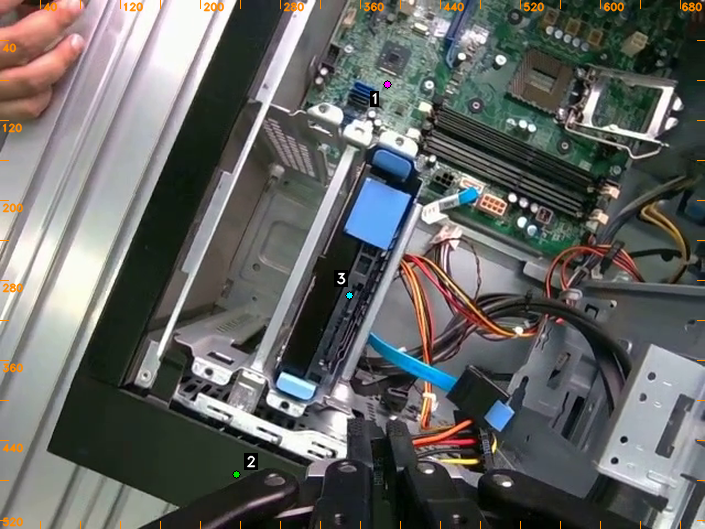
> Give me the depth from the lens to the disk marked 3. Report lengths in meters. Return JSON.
{"answer_m": 0.195}
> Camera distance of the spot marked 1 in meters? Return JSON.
{"answer_m": 0.329}
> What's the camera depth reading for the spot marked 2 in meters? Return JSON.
{"answer_m": 0.175}
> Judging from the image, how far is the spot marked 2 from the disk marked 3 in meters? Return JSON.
{"answer_m": 0.087}
